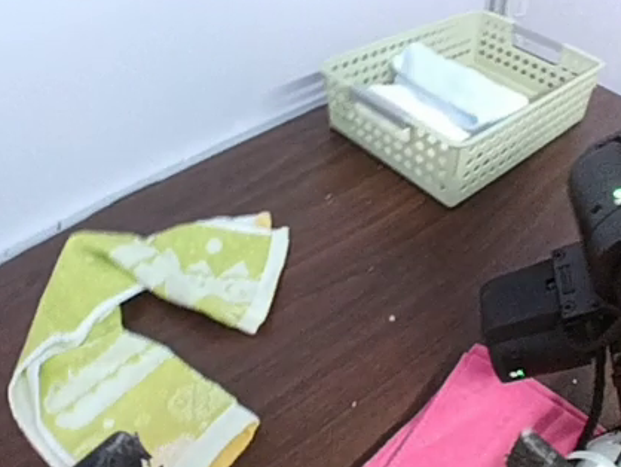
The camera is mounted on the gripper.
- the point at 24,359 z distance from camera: 35.2 centimeters
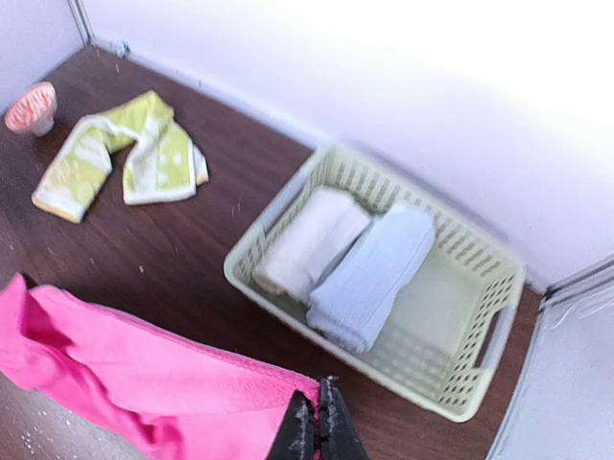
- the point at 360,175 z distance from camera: 39.7 centimeters
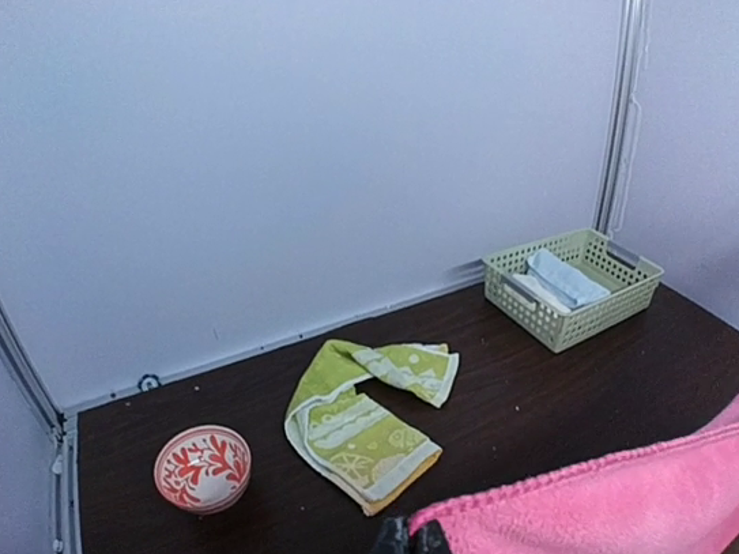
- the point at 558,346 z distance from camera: 65.9 centimeters
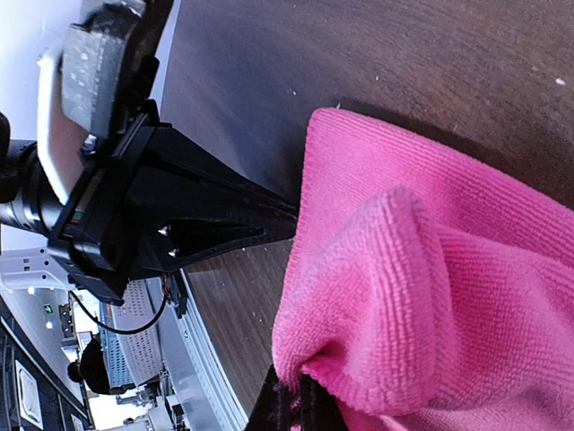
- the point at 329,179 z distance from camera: 12.2 centimeters
